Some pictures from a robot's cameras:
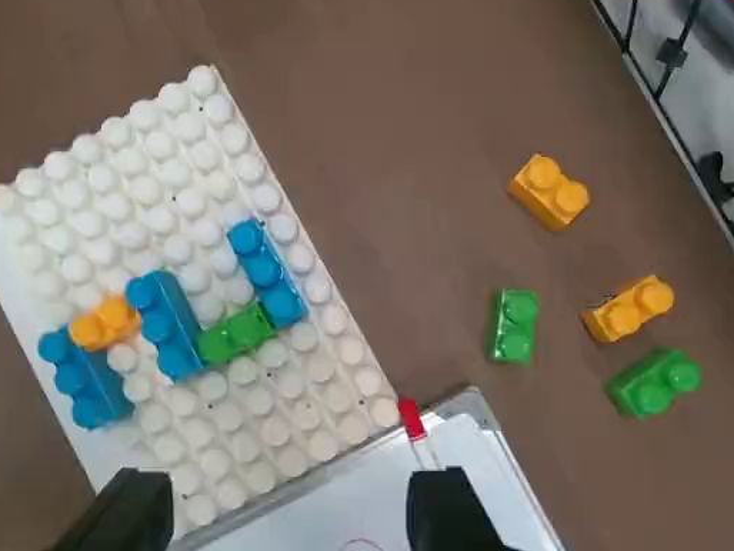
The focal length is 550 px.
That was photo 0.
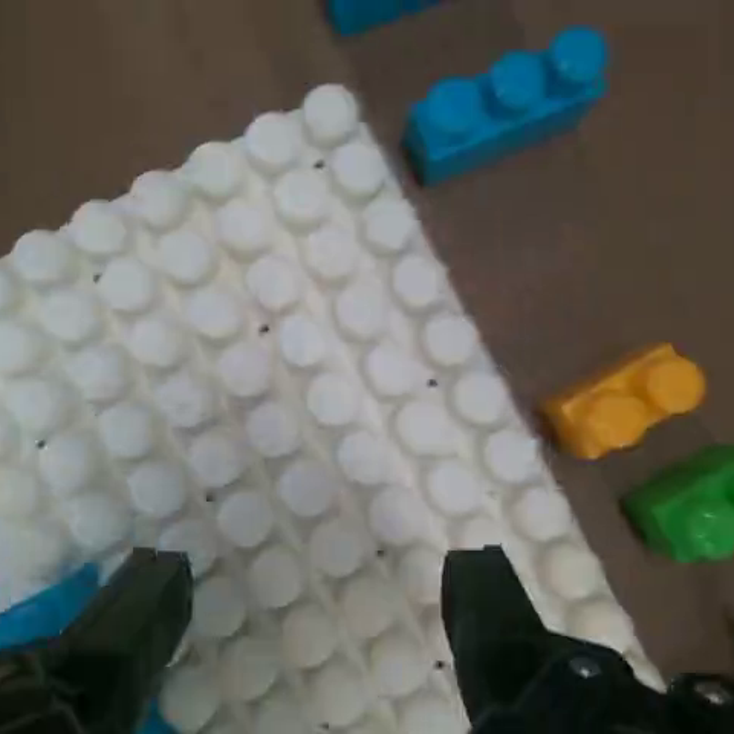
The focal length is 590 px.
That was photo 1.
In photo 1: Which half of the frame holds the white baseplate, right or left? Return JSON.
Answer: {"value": "left"}
